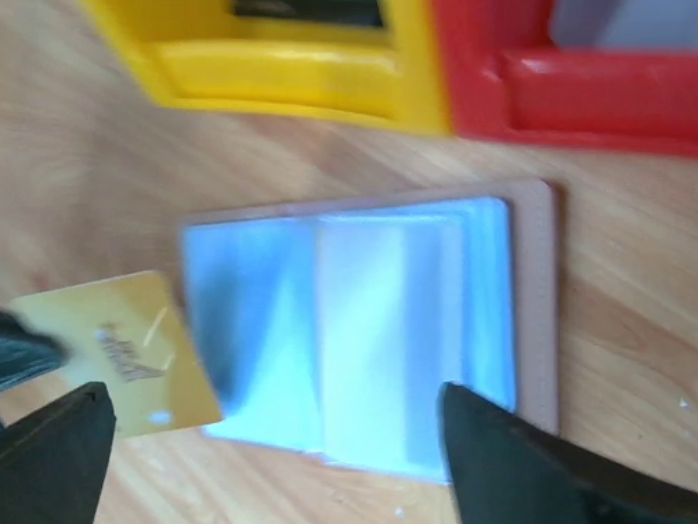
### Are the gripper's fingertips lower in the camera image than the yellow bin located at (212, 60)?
Yes.

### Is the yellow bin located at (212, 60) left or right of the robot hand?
Left!

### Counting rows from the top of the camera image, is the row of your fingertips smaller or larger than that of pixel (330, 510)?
The row number is smaller for the fingertips.

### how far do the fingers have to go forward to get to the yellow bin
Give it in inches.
Looks like 4 in.

